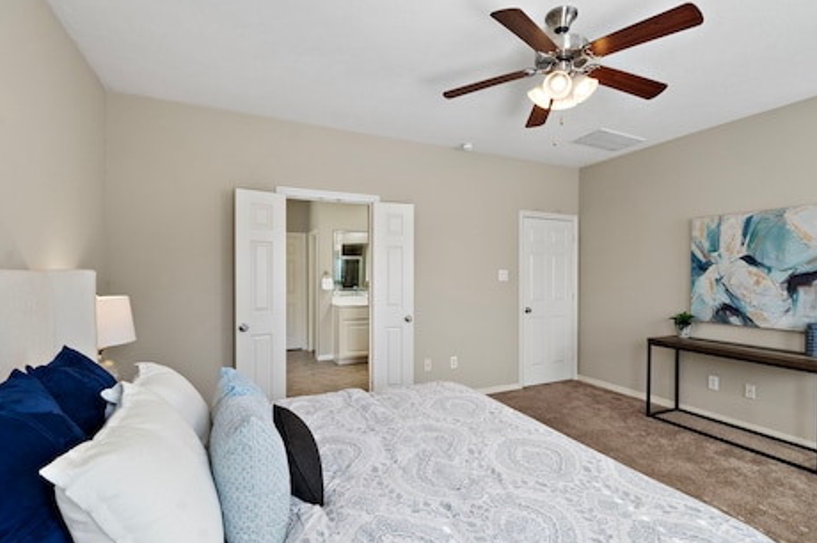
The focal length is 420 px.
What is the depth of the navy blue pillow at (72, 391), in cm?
126.5
